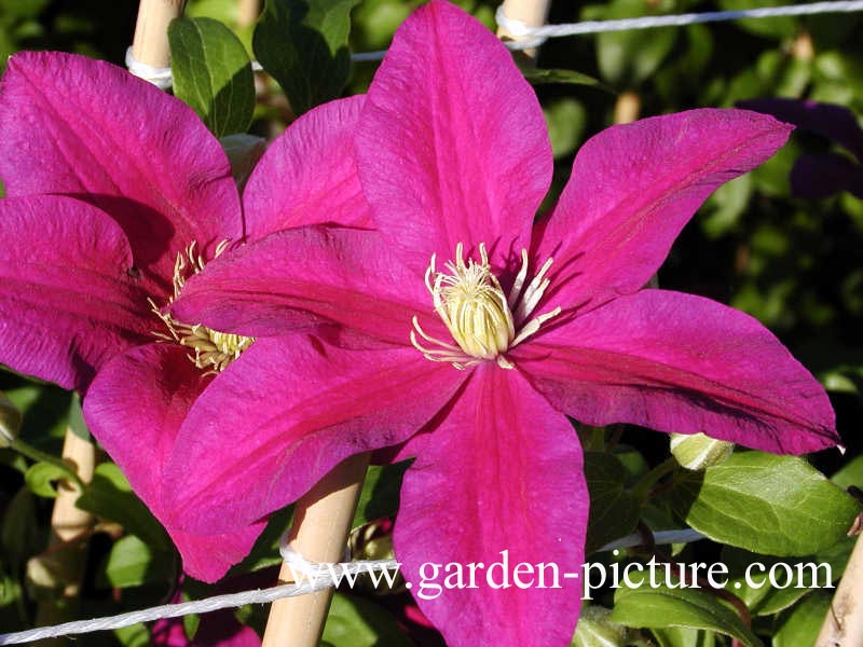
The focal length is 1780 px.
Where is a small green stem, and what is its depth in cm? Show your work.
Pixel: (46, 458)
Endpoints: (12, 441), (83, 482)
Size in pixels = sqrt((83 - 12)^2 + (482 - 441)^2) = 82 px
Physical size: about 2.2 cm
Distance from the camera = focal length * physical size / size in pixels = 1780 * 2.2 / 82 = 47.8 cm
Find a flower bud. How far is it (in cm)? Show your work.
Pixel: (699, 450)
Endpoints: (671, 448), (730, 453)
Size in pixels = sqrt((730 - 671)^2 + (453 - 448)^2) = 59 px
Physical size: about 1.4 cm
Distance from the camera = focal length * physical size / size in pixels = 1780 * 1.4 / 59 = 42.2 cm
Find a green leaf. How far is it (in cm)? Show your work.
Pixel: (213, 73)
Endpoints: (187, 18), (240, 132)
Size in pixels = sqrt((240 - 187)^2 + (132 - 18)^2) = 126 px
Physical size: about 3.2 cm
Distance from the camera = focal length * physical size / size in pixels = 1780 * 3.2 / 126 = 45.2 cm
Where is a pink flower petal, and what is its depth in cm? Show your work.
Pixel: (680, 374)
Endpoints: (518, 348), (829, 403)
Size in pixels = sqrt((829 - 518)^2 + (403 - 348)^2) = 316 px
Physical size: about 6.7 cm
Distance from the camera = focal length * physical size / size in pixels = 1780 * 6.7 / 316 = 37.7 cm
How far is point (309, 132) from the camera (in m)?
0.41
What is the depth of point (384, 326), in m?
0.39
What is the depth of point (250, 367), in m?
0.38
